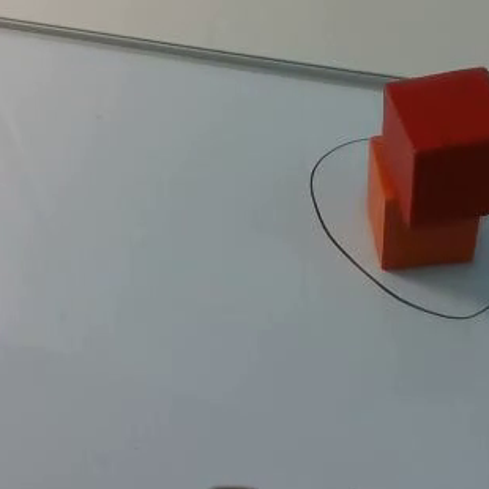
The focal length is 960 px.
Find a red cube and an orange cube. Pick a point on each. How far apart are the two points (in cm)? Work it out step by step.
Red cube: at (450, 130), depth ≈ 41.7 cm
Orange cube: at (401, 245), depth ≈ 48.4 cm
Gap across the image ≈ 4.8 cm
Depth gap = 48.4 - 41.7 = 6.7 cm
Total distance = sqrt(gap across the image^2 + depth gap^2) = sqrt(4.8^2 + 6.7^2) = 8.2 cm
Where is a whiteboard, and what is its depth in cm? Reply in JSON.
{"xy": [82, 311], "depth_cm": 49.6}
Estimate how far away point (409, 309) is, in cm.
48.4
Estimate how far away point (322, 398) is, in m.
0.453
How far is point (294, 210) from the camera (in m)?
0.536
